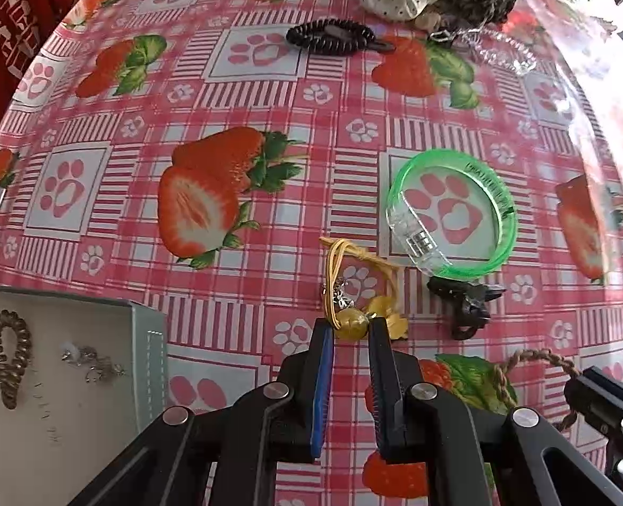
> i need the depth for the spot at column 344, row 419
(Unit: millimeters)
143 mm.
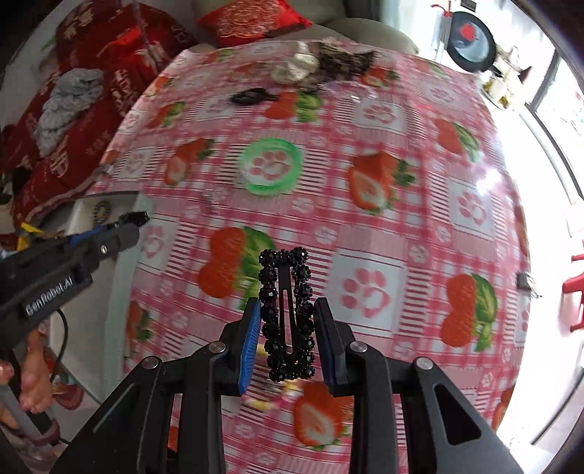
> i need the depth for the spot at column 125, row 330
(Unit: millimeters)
217 mm.
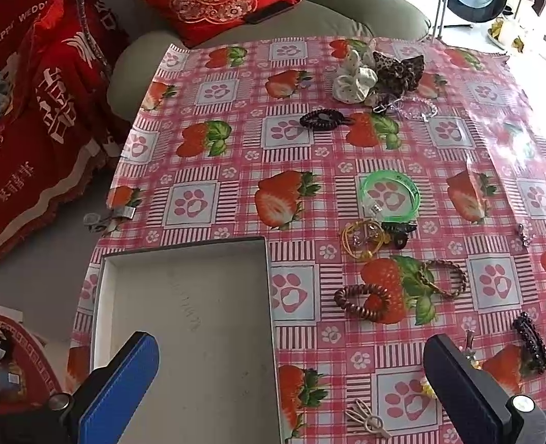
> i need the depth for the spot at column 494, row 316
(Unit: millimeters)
285 mm.
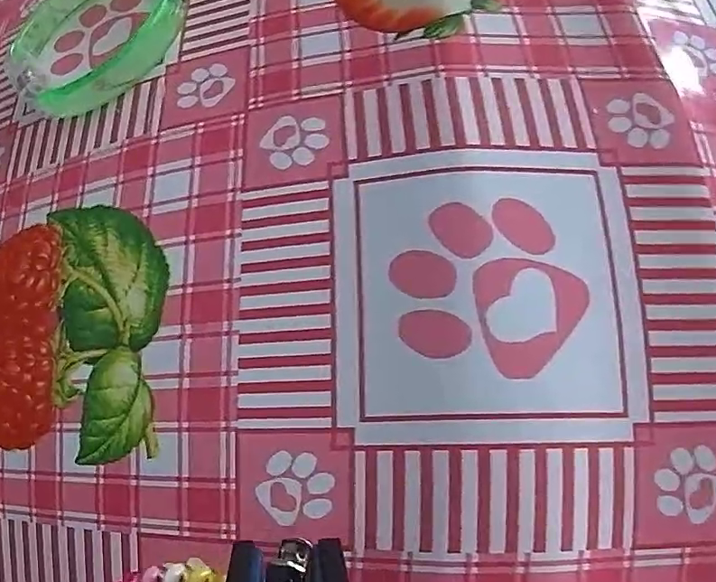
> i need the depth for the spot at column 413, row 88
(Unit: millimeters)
151 mm.
